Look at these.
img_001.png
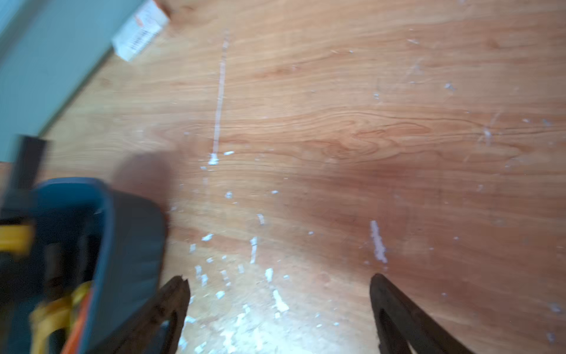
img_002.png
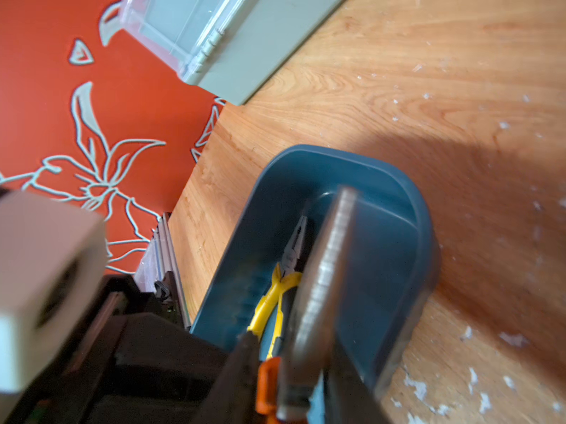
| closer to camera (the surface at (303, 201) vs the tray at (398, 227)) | the tray at (398, 227) |
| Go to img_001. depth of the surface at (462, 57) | 16 cm |
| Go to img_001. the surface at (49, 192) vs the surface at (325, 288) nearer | the surface at (325, 288) |
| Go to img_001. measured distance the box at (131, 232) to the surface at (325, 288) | 17 cm |
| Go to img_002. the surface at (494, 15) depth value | 17 cm |
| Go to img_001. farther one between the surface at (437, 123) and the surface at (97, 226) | the surface at (97, 226) |
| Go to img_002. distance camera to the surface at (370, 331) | 18 cm |
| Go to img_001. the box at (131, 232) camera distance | 17 cm |
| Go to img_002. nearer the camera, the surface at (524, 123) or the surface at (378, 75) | the surface at (524, 123) |
